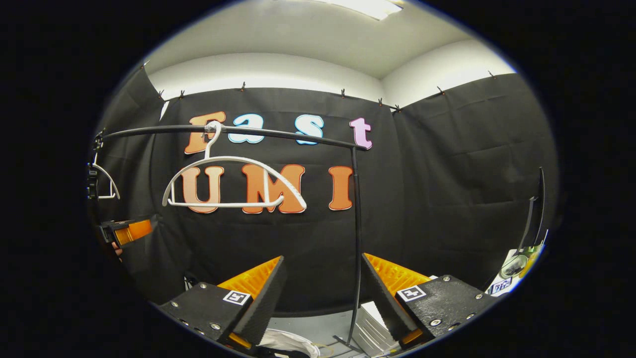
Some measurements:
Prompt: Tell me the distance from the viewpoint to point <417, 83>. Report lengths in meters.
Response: 1.393 meters

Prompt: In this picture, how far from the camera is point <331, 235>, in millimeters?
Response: 930 millimeters

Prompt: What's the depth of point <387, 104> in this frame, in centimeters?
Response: 132.1 centimeters

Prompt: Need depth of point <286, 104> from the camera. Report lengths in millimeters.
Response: 1016 millimeters

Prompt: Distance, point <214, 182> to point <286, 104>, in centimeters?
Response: 78.7 centimeters

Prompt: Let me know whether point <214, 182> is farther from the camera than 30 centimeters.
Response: yes

